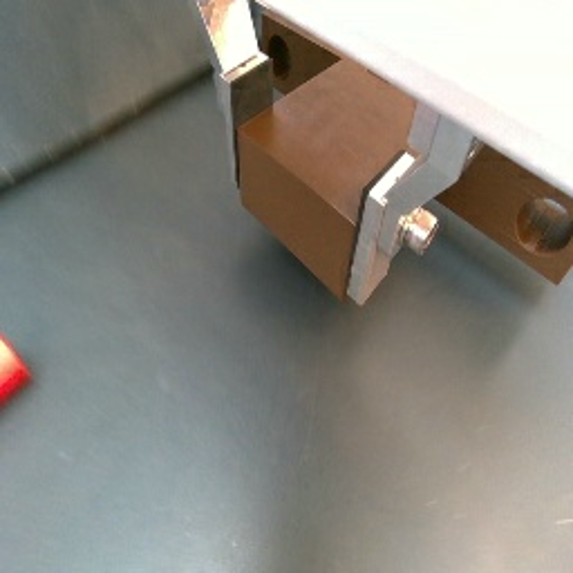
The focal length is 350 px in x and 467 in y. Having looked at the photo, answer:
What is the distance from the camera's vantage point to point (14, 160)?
7.19 inches

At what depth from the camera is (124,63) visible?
215 millimetres

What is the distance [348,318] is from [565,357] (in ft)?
0.302

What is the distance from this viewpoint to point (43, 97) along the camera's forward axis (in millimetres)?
190

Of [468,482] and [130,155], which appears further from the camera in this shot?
[130,155]

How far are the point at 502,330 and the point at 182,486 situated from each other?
0.459 ft

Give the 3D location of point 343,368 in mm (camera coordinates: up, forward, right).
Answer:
(-24, 141, 26)

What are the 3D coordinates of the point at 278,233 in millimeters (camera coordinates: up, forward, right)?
(18, 155, -1)

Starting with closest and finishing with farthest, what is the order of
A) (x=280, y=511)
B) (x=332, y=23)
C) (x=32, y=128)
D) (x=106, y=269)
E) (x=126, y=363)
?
(x=332, y=23) < (x=280, y=511) < (x=126, y=363) < (x=106, y=269) < (x=32, y=128)

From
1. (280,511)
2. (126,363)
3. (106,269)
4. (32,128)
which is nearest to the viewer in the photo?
(280,511)

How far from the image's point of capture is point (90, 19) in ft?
0.669

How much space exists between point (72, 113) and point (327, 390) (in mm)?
184

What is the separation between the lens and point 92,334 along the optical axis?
14.4 cm

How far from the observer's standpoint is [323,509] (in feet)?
0.375

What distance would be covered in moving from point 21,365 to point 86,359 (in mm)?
21

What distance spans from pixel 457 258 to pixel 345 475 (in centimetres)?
10.3

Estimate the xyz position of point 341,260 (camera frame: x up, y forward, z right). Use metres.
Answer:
(0.008, 0.131, 0.023)

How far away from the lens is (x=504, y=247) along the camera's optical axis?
0.540ft

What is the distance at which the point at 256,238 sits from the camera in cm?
17.5

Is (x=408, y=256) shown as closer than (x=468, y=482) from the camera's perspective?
No

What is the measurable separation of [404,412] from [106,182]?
0.175 m

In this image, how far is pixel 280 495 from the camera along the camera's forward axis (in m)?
0.116
